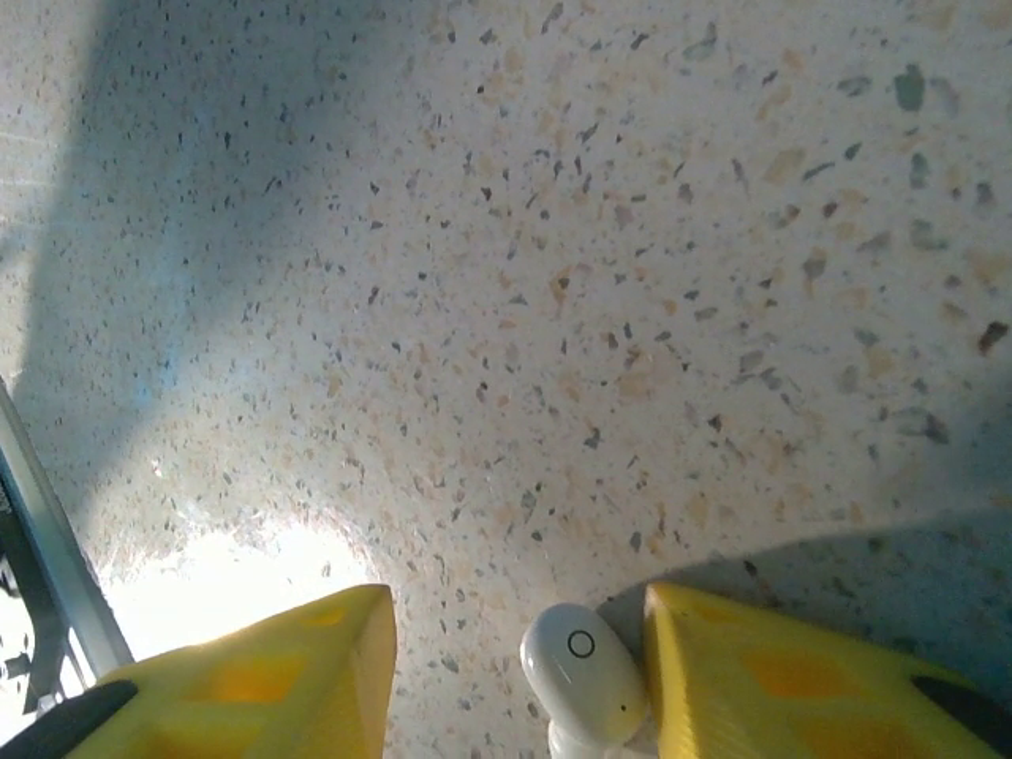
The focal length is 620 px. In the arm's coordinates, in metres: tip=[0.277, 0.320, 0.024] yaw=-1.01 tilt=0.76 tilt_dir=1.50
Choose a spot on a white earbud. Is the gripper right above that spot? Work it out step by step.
White earbud: at (581, 672)
Going straight down, the gripper lands at: (554, 595)
Error right in the picture ≈ 0.007 m
Error up in the picture ≈ -0.009 m
Picture right, in the arm's axes = (cos(yaw), sin(yaw)) = (cos(-1.01), sin(-1.01)) = (0.532, -0.847)
Picture up, in the arm's axes = (-sin(yaw), cos(yaw)) = (0.847, 0.532)
Move = error right * picture right + error up * picture up = 0.007 * (0.532, -0.847) + (-0.009) * (0.847, 0.532) = (-0.004, -0.011) m
Goal = tip + move = (0.277, 0.320) + (-0.004, -0.011) = (0.273, 0.309) m
Length of the move = sqrt((-0.004)^2 + (-0.011)^2) = 0.012 m
Lined up (within 0.02 m)? 0.012 < 0.02, so yes
